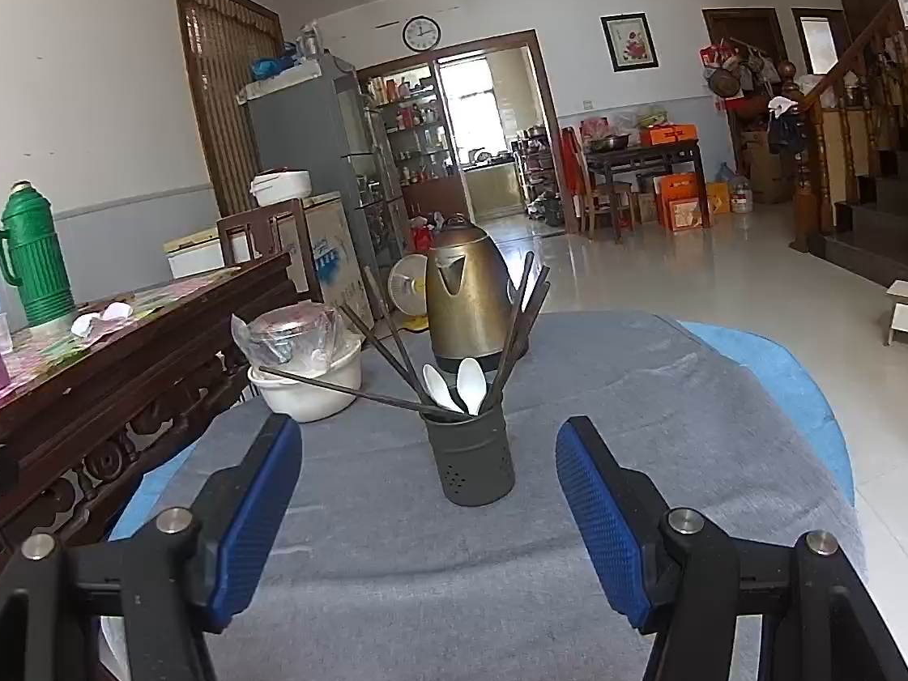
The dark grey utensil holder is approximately 2.8 in in width.
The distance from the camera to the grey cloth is 12.2 in.
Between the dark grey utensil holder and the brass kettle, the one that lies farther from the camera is the brass kettle.
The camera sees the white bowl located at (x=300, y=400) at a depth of 26.9 in.
